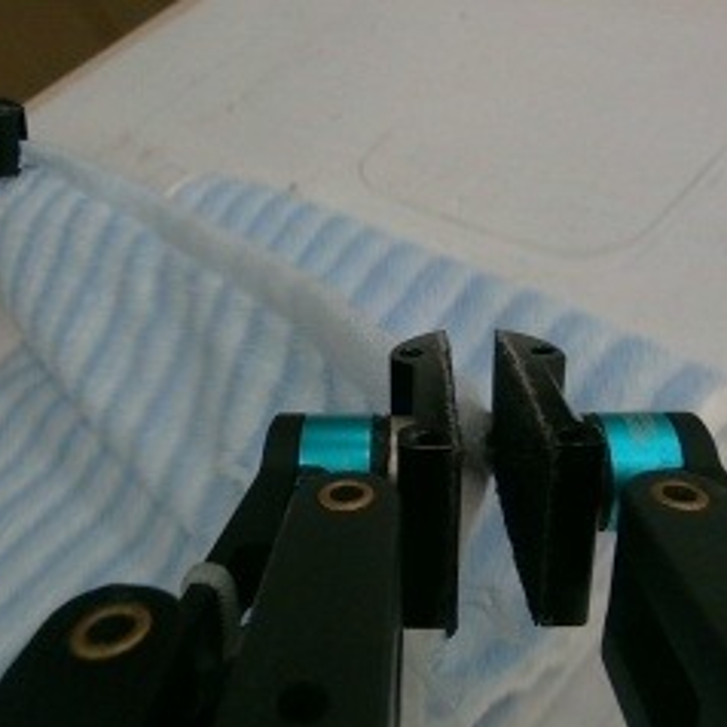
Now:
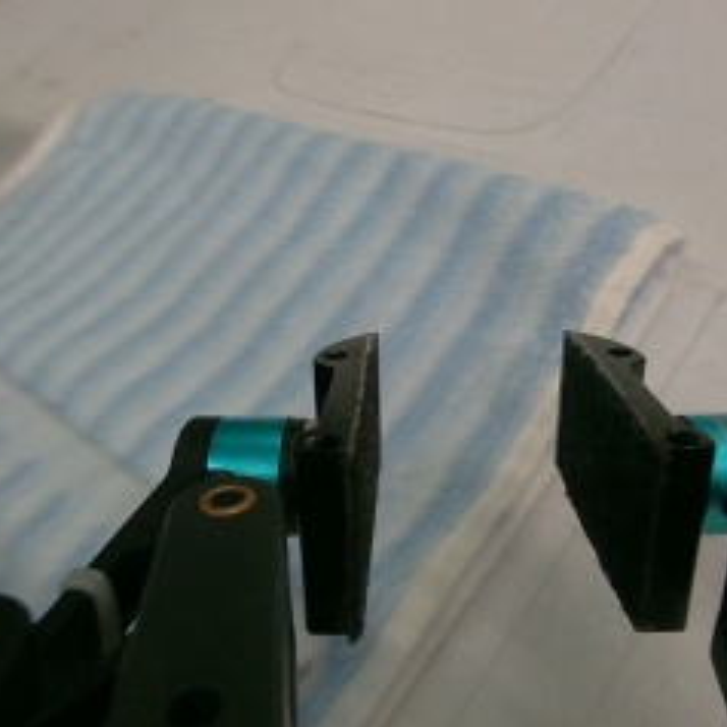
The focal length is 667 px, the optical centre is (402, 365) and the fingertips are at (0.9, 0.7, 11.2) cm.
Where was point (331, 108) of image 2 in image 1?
[412, 210]
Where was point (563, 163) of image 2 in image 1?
[635, 294]
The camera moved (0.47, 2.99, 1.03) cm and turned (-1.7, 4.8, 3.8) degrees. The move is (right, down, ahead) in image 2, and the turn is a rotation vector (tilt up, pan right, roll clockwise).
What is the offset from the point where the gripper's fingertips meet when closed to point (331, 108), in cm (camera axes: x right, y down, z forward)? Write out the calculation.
Same point in image 1: (412, 210)
Lens distortion: small
Corrected for the turn = (412, 210) rotated by (1.7, -4.8, -3.8) degrees = (345, 190)
Shift in y = 190 - 108 = 82 px
Pixels from centre = 190 - 365 = -175 px
Depth = (focal length * move down - pixels from centre * move ahead) / shift = (667 * 2.99 - (-175) * 1.03) / 82 = (1994.33 - (-180.25)) / 82 = 2174.58 / 82 = 26.5 cm
Right of the camera = (x - centre x) * depth / focal length = (331 - 402) * 26.5 / 667 = -2.8 cm
Down from the camera = (y - centre y) * depth / focal length = (108 - 365) * 26.5 / 667 = -10.2 cm
From the fingertips = (right, down, depth) - fingertips = (-2.8, -10.2, 26.5) - (0.9, 0.7, 11.2) = (-3.7, -10.9, 15.3) cm
Between the fingers? no
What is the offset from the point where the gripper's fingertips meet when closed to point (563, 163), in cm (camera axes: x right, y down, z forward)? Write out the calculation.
Same point in image 1: (635, 294)
Lens distortion: small
Corrected for the turn = (635, 294) rotated by (1.7, -4.8, -3.8) degrees = (569, 263)
Shift in y = 263 - 163 = 100 px
Pixels from centre = 263 - 365 = -102 px
Depth = (focal length * move down - pixels from centre * move ahead) / shift = (667 * 2.99 - (-102) * 1.03) / 100 = (1994.33 - (-105.06)) / 100 = 2099.39 / 100 = 21.0 cm
Right of the camera = (x - centre x) * depth / focal length = (563 - 402) * 21.0 / 667 = 5.1 cm
Down from the camera = (y - centre y) * depth / focal length = (163 - 365) * 21.0 / 667 = -6.4 cm
From the fingertips = (right, down, depth) - fingertips = (5.1, -6.4, 21.0) - (0.9, 0.7, 11.2) = (4.2, -7.1, 9.8) cm
Between the fingers? no
